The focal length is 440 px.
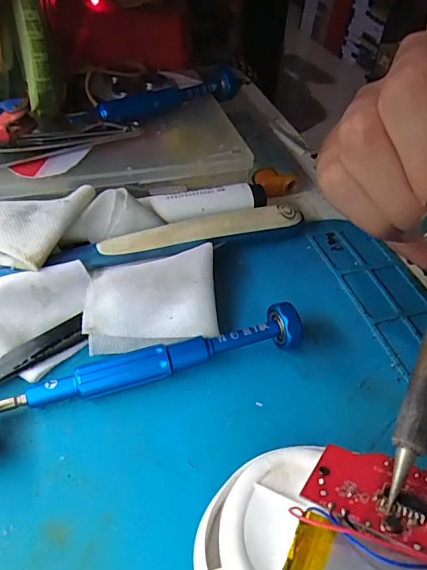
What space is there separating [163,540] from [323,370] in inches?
3.02

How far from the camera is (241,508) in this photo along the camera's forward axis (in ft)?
0.365

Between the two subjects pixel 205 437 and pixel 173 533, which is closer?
pixel 173 533

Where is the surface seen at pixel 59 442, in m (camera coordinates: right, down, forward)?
(-0.047, 0.048, 0.133)

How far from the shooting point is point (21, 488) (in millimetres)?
123

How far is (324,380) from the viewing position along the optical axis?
0.501 ft

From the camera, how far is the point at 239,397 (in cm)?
14.7

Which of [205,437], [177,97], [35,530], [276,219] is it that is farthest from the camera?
[177,97]

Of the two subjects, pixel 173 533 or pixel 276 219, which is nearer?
pixel 173 533

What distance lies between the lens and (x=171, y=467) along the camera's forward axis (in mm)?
129

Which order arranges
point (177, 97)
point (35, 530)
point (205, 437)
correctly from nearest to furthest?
1. point (35, 530)
2. point (205, 437)
3. point (177, 97)

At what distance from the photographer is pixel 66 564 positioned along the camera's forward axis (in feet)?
0.360

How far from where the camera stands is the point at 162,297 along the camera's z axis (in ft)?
0.526

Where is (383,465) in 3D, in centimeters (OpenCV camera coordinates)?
(4.4, 4.7, 11.2)

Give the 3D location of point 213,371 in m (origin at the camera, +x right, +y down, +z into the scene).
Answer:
(0.000, 0.030, 0.153)

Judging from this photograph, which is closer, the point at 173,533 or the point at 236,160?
the point at 173,533

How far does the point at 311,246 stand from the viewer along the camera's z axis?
204 mm

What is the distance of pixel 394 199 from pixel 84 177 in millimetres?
121

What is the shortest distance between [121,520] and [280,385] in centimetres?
6.6

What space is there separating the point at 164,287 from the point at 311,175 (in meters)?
0.131

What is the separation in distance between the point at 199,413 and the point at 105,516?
0.041 metres

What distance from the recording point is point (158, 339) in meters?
0.155

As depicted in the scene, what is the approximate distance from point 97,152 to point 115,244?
55mm
